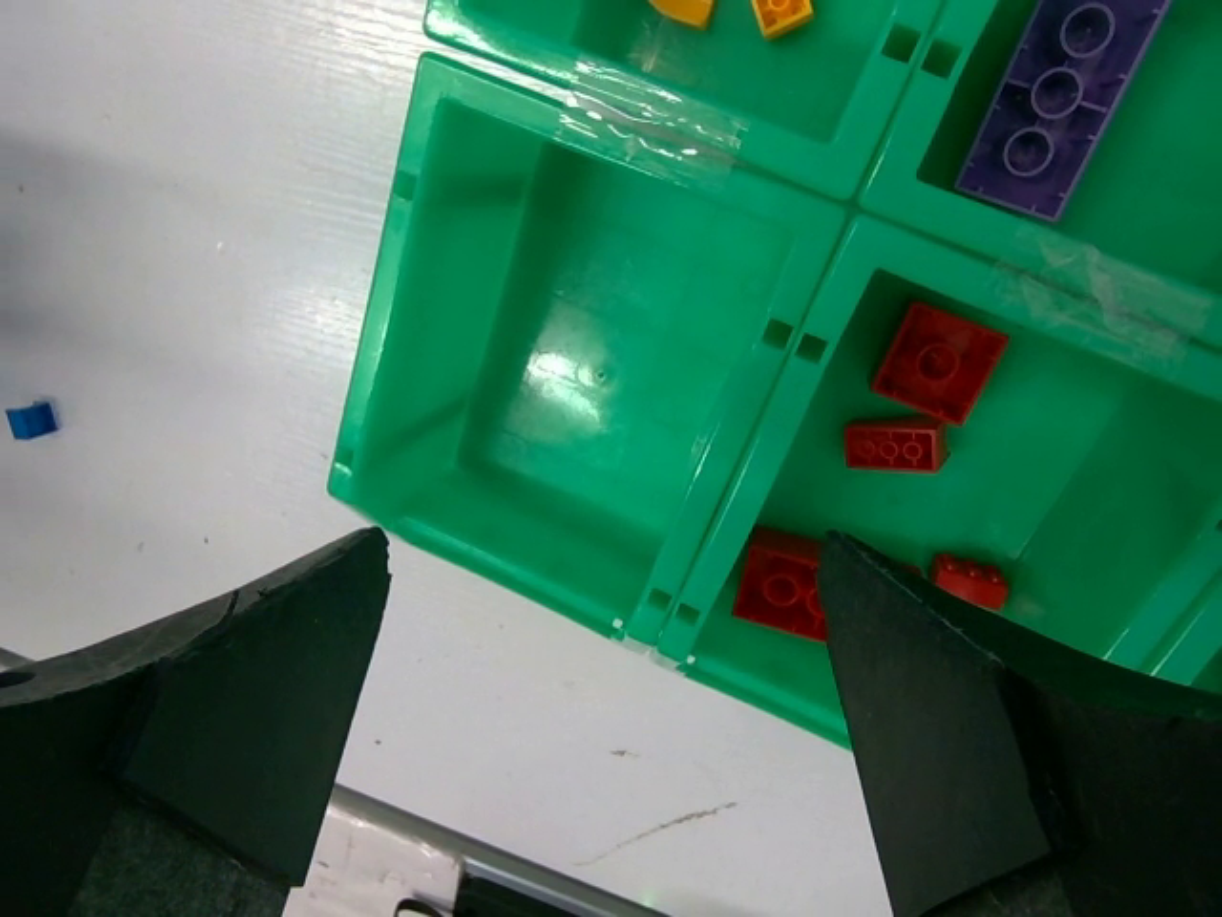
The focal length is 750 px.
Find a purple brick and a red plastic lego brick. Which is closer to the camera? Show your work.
Purple brick: pixel (1079, 52), depth ≈ 20.4 cm
Red plastic lego brick: pixel (944, 354), depth ≈ 24.0 cm
Compare the depths: 20.4 < 24.0
Closer: purple brick
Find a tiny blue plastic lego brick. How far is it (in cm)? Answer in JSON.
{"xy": [31, 421], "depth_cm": 37.0}
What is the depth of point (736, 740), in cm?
33.6
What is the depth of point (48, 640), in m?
0.44
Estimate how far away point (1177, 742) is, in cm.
5.2
